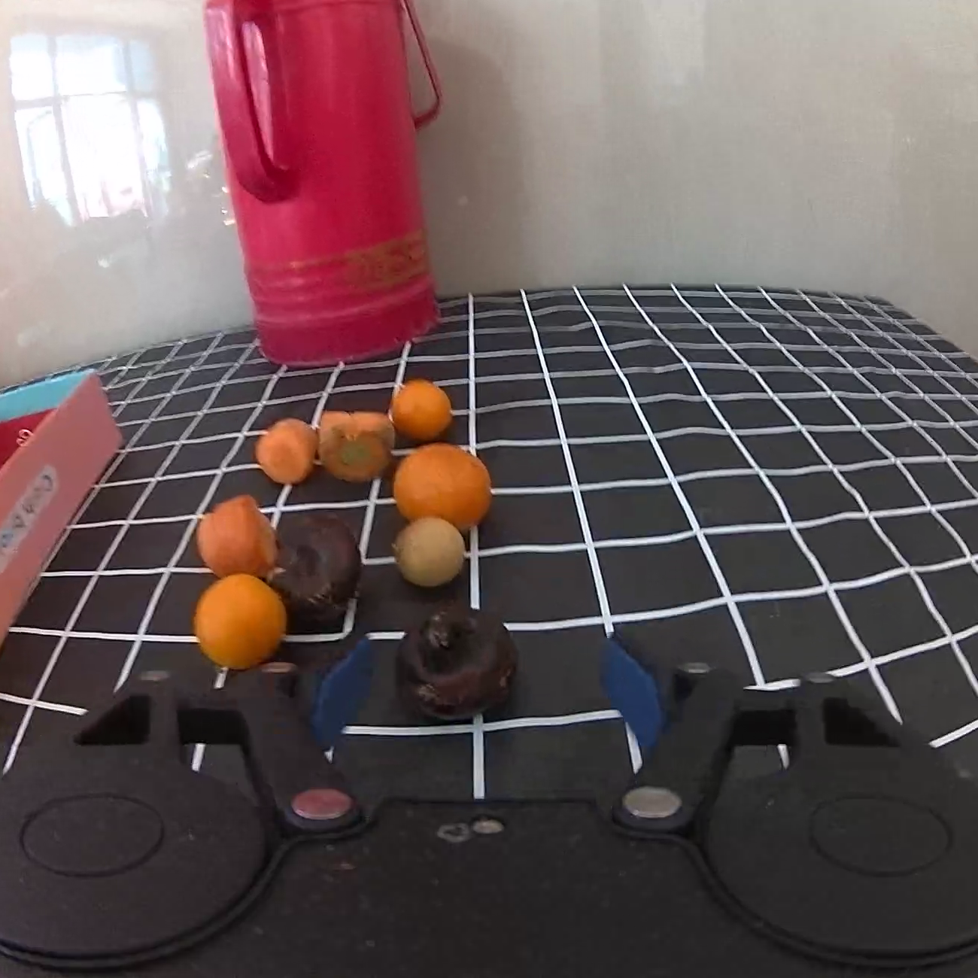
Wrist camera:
To place the small orange at (441,480) at the dark fruit at (458,663), would a person move it down or up in the picture? Down
Does the dark fruit at (458,663) measure wider than 0.086 m? No
